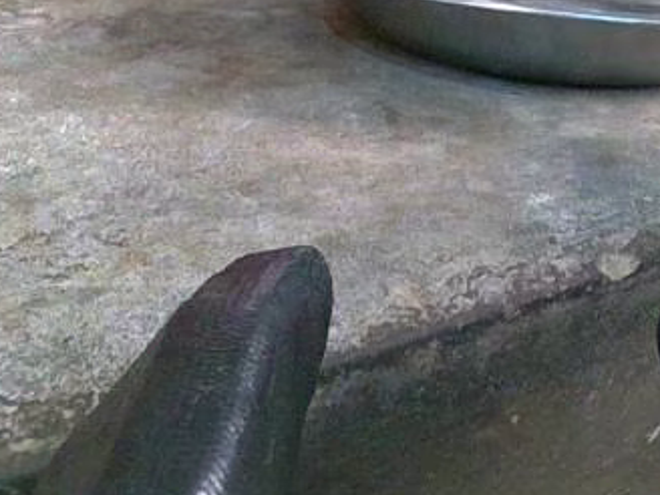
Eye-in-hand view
distant one of the surface at (125, 63), the surface at (500, 272)	the surface at (125, 63)
distant one of the surface at (347, 63), the surface at (576, 451)	the surface at (347, 63)
the surface at (461, 463) observed depth	15.6 centimeters
Distance (the surface at (614, 339), the surface at (125, 63))	16.4 centimeters
line length the surface at (461, 463) to the surface at (576, 451)	3.4 centimeters
the surface at (614, 339) distance from viewpoint	16.0 centimeters
viewer distance to the surface at (622, 254)	15.8 centimeters
the surface at (347, 63)–the surface at (500, 272) distance	12.0 centimeters
